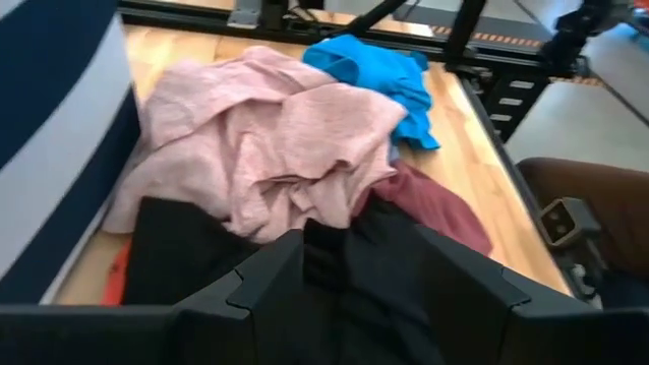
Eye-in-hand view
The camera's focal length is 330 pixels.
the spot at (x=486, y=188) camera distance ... 44.6 centimeters
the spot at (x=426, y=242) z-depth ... 9.2 centimeters
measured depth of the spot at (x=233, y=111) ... 35.7 centimeters
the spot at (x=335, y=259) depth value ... 27.8 centimeters
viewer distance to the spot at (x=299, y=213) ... 34.0 centimeters
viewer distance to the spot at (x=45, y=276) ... 25.2 centimeters
